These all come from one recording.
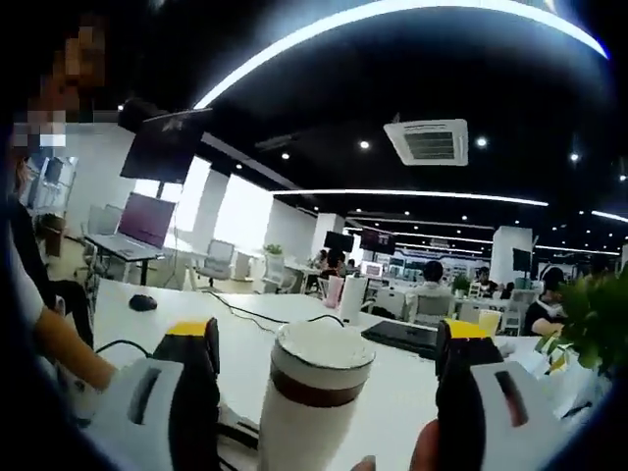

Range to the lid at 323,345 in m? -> 0.10 metres
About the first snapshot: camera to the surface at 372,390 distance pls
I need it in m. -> 0.33 metres
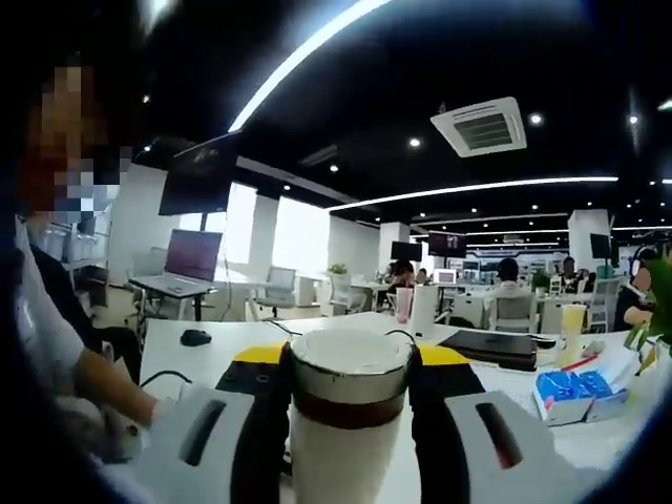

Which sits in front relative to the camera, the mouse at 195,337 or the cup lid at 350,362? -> the cup lid
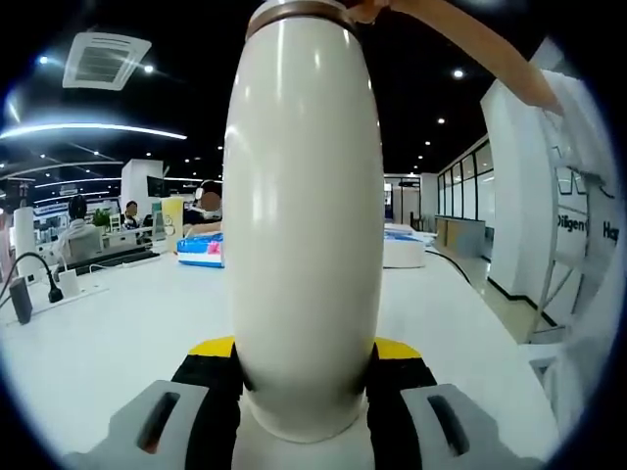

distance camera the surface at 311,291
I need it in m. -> 0.06 metres
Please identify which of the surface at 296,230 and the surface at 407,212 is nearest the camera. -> the surface at 296,230
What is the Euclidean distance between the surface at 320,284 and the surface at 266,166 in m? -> 0.04 metres
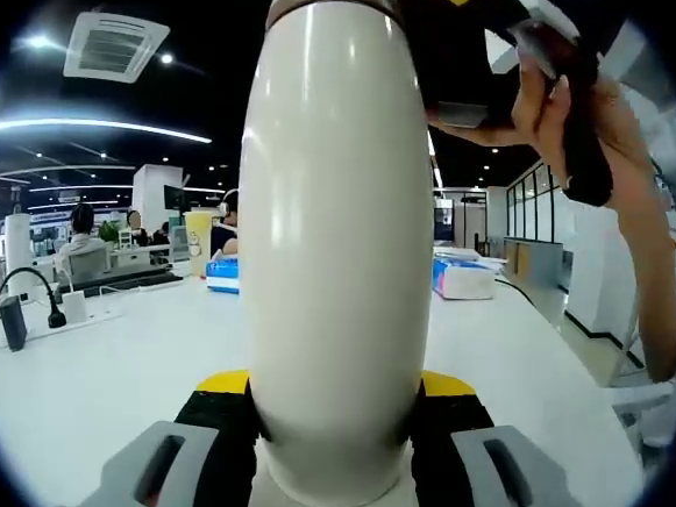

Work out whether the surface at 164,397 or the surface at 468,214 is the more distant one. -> the surface at 468,214
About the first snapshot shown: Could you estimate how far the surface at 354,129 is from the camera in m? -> 2.73 metres
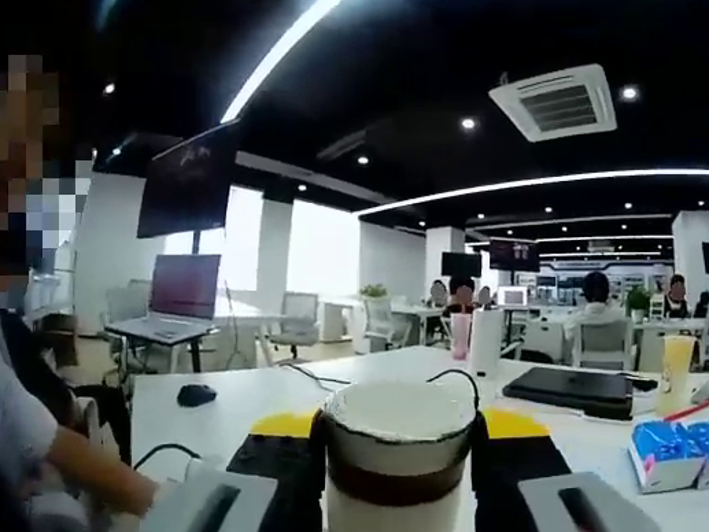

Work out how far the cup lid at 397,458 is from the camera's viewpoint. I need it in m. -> 0.08 metres
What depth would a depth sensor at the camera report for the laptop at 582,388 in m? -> 0.49 metres
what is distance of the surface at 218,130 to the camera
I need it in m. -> 0.83 metres
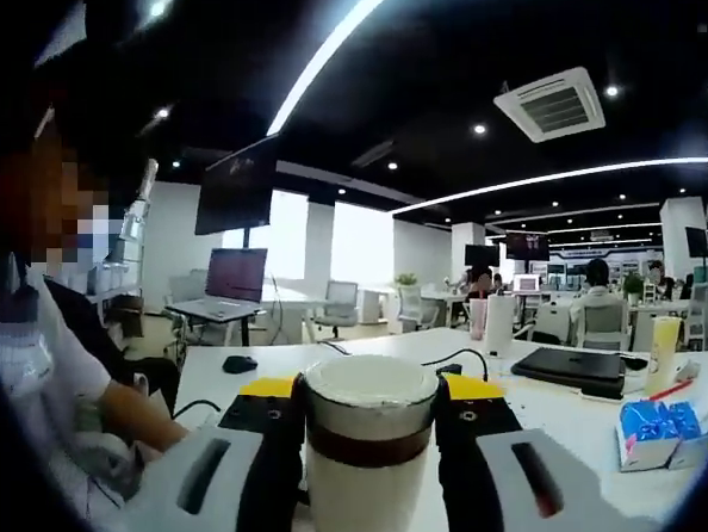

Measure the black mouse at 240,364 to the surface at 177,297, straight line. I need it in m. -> 1.94 metres
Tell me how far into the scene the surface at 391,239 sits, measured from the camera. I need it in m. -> 6.13 metres
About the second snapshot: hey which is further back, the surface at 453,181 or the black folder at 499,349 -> the surface at 453,181
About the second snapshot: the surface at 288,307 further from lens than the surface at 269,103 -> yep
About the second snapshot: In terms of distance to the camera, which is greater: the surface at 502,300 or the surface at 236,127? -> the surface at 236,127
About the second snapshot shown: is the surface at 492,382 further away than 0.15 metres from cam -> yep
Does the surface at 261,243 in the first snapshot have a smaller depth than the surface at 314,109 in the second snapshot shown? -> nope
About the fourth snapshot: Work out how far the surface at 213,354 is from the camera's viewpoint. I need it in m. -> 0.21 metres
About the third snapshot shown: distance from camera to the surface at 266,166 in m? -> 0.06 metres
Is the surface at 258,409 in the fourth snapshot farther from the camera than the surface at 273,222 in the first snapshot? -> nope
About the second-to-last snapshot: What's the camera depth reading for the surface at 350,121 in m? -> 3.08 metres
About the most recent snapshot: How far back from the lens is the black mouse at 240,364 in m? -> 0.57 metres
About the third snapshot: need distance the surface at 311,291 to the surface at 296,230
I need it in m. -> 0.02 metres
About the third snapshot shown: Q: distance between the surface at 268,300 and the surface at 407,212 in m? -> 6.15 metres
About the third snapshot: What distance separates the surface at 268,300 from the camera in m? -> 0.07 metres
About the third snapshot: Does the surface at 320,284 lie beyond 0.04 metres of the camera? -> yep
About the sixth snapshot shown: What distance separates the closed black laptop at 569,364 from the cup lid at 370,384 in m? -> 0.72 metres
